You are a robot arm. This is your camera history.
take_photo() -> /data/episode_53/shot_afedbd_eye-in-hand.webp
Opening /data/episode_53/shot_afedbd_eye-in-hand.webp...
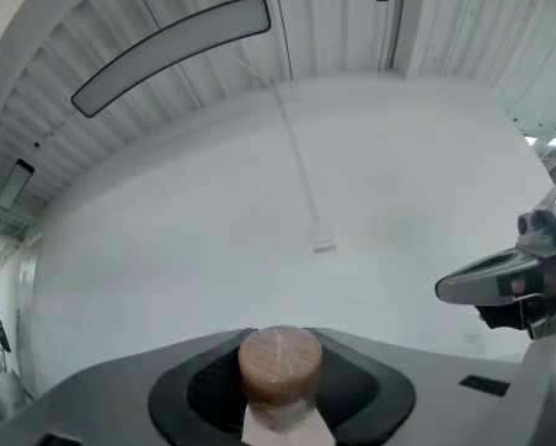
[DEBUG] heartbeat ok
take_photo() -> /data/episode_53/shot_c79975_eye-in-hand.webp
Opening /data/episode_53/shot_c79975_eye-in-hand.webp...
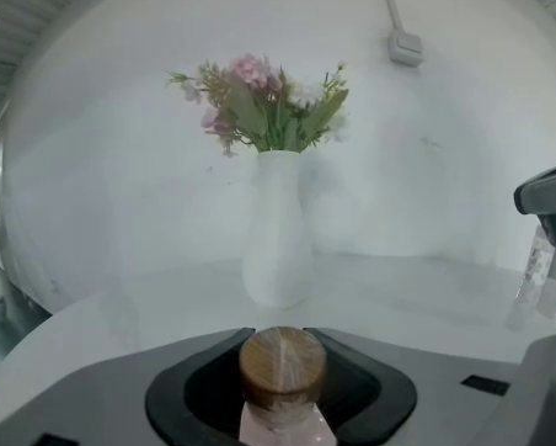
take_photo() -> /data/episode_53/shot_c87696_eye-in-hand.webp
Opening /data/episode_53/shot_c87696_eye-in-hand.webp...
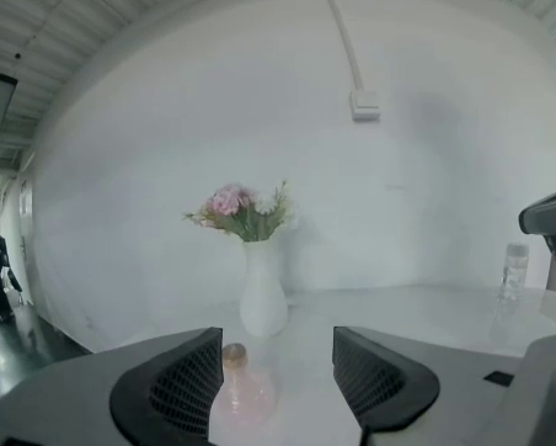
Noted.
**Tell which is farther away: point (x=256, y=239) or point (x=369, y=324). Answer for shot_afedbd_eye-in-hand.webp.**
point (x=256, y=239)

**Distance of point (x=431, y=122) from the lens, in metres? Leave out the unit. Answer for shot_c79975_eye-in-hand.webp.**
0.389

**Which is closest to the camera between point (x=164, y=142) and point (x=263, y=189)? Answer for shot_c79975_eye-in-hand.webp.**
point (x=263, y=189)

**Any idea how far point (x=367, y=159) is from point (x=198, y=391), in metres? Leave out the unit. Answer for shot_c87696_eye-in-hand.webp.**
0.639

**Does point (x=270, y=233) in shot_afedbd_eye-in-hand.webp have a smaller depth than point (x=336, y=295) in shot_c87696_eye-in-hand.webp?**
no

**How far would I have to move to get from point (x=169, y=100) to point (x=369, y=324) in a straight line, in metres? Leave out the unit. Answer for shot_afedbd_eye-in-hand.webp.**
1.854

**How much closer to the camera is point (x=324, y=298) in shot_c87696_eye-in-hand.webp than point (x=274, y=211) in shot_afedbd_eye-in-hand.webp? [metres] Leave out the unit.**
0.304

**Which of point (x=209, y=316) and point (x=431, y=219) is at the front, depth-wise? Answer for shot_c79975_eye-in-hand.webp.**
point (x=209, y=316)

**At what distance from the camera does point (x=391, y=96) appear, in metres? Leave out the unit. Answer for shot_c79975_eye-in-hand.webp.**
0.394

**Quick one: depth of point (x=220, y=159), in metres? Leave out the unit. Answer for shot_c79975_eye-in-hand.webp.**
0.481

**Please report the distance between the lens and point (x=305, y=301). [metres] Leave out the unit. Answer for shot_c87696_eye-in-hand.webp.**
0.520

